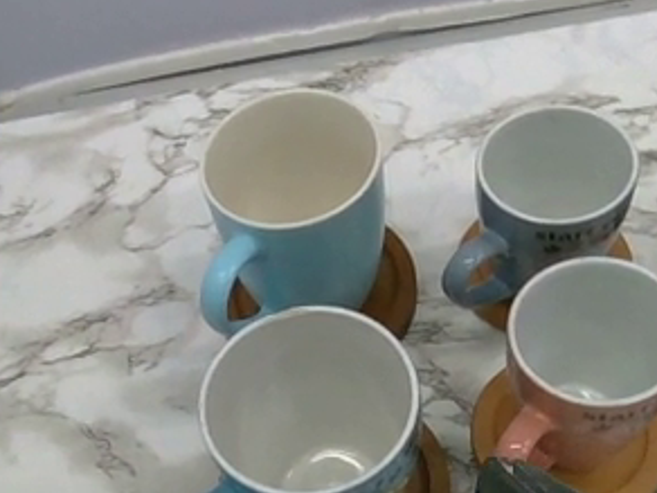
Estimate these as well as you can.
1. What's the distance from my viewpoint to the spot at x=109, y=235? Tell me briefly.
Seen from the camera, the spot at x=109, y=235 lies at a depth of 21.1 in.
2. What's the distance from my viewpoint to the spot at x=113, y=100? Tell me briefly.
Seen from the camera, the spot at x=113, y=100 lies at a depth of 24.3 in.
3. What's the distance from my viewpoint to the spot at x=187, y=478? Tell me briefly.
Seen from the camera, the spot at x=187, y=478 lies at a depth of 16.9 in.
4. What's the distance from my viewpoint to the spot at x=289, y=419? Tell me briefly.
Seen from the camera, the spot at x=289, y=419 lies at a depth of 15.3 in.
